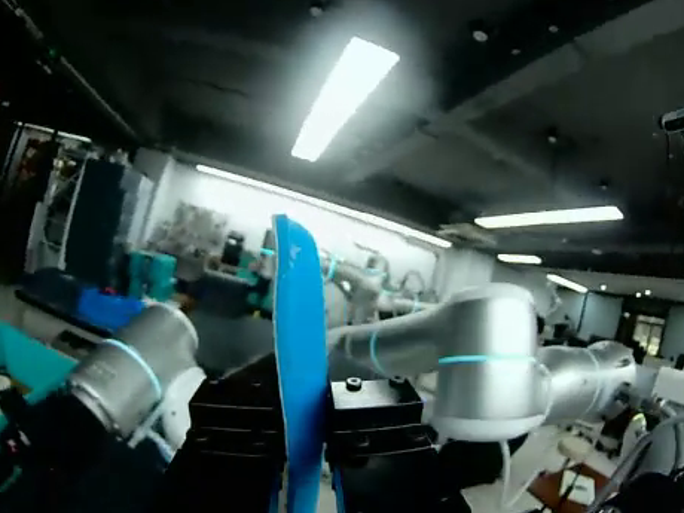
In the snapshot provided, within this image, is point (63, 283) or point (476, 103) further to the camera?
point (476, 103)

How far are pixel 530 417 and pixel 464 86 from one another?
2.748 metres

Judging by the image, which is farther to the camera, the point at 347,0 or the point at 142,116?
the point at 142,116

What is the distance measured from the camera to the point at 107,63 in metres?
2.736

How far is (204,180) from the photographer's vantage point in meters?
4.938

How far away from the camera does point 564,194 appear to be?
11.225ft

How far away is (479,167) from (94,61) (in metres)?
5.477

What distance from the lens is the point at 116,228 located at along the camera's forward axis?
1.549 meters

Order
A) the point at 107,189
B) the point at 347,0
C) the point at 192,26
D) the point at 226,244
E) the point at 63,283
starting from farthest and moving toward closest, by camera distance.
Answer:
the point at 226,244
the point at 192,26
the point at 347,0
the point at 107,189
the point at 63,283

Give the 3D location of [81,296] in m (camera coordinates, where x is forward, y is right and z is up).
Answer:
(1.194, -1.321, -0.232)

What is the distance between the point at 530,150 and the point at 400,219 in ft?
8.744

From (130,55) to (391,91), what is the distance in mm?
3247

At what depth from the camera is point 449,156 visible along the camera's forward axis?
382.5cm

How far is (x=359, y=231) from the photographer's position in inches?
213.31

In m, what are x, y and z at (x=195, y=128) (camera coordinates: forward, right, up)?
(4.558, -2.425, 2.150)

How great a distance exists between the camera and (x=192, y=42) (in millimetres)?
2484

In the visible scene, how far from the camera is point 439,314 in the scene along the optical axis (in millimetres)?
353

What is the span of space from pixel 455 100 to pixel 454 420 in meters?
2.825

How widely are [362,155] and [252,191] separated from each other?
2056 millimetres

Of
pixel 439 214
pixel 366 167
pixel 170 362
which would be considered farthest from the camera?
pixel 439 214

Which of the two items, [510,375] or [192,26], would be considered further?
[192,26]

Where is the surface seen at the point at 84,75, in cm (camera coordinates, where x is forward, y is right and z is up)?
(283.8, -370.3, 265.1)

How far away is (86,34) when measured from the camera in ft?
6.877
